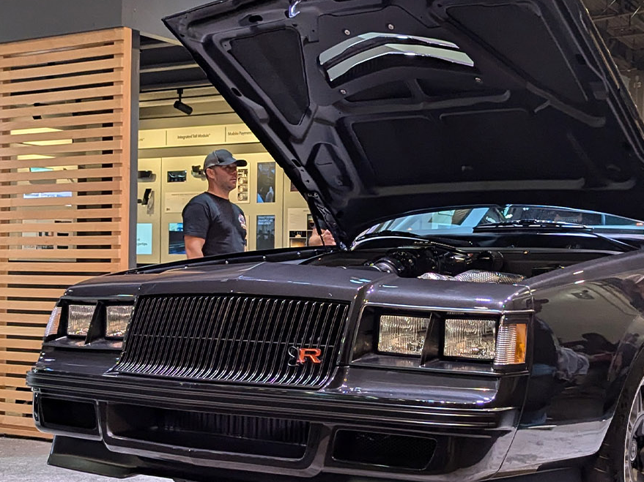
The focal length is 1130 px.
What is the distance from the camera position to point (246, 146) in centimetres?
1162

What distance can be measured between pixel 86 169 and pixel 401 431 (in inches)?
178

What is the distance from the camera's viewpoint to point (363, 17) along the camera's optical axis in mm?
3848

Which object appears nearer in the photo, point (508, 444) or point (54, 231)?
point (508, 444)

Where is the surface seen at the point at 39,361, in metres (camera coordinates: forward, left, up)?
(3.58, 0.90, -0.39)

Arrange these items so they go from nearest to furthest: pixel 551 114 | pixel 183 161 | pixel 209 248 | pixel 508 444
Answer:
pixel 508 444, pixel 551 114, pixel 209 248, pixel 183 161

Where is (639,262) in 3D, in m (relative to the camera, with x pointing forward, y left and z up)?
(3.52, -0.99, -0.07)

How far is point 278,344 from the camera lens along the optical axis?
303 centimetres

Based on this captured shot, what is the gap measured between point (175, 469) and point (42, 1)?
461 centimetres

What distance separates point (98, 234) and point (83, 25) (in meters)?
1.26

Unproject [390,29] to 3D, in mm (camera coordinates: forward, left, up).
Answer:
(3873, -233, 717)

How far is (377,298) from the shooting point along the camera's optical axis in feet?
9.68

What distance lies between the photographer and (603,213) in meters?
4.21

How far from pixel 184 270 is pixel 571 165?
4.77 ft

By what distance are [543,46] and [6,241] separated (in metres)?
4.62

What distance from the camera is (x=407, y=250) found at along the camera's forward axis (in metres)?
4.07

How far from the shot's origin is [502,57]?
3.75 m

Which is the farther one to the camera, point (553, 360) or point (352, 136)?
point (352, 136)

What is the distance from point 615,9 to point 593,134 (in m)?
13.2

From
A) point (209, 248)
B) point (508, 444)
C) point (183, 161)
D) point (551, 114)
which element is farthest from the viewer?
point (183, 161)

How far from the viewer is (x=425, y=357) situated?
2.88 meters

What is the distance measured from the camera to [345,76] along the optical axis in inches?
166

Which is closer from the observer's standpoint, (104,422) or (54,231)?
(104,422)
